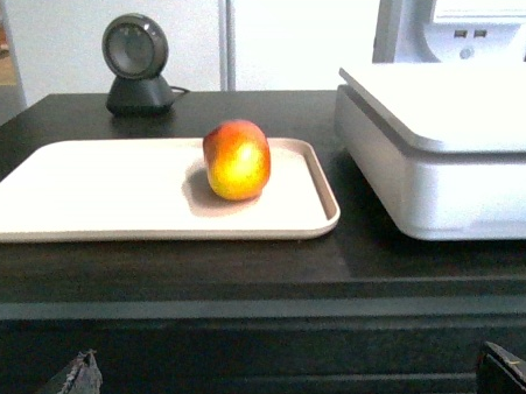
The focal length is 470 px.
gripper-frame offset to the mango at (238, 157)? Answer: left: 1.0 centimeters; down: 6.1 centimeters; forward: 30.4 centimeters
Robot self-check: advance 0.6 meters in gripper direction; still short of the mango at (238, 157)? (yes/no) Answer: no
